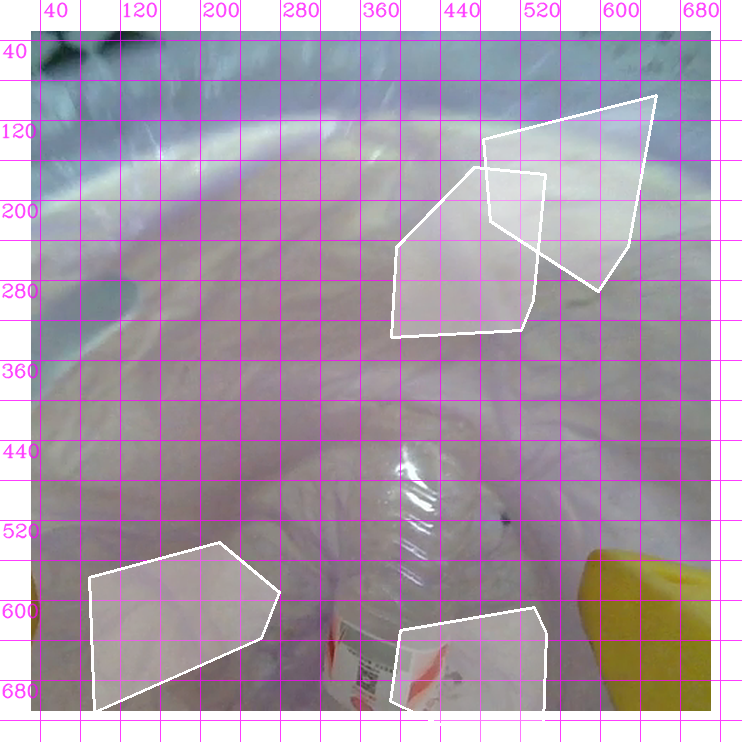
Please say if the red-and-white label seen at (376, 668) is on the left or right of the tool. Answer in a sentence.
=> For the red-and-white label seen at (376, 668), it's right.
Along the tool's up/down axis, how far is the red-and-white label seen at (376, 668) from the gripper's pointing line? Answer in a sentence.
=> Shift 7.4 inches down to line up.
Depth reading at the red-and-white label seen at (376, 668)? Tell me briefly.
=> Maybe 11.1 inches.
